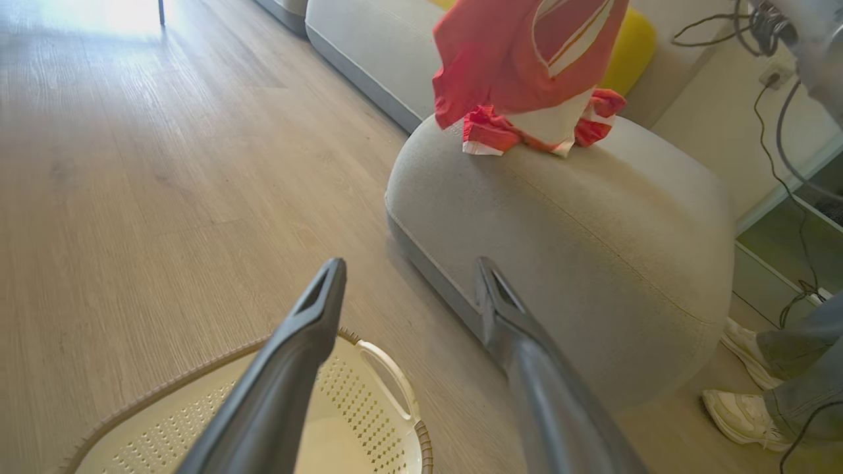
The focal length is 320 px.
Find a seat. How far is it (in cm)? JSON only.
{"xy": [592, 231], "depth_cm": 42.3}
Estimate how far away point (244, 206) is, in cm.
68.8
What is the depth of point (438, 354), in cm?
60.1
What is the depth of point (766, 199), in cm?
128.9
